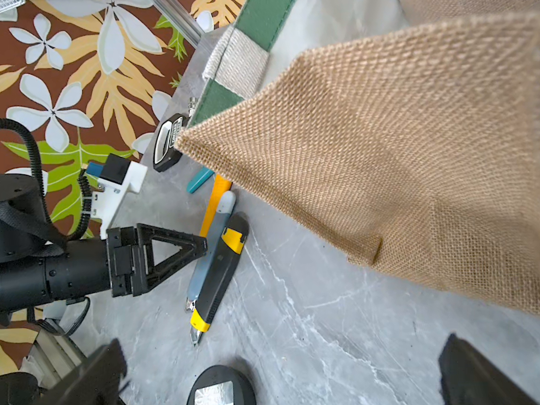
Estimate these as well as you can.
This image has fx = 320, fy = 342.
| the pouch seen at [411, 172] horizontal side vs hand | right |
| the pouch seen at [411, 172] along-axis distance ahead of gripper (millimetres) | 122 |
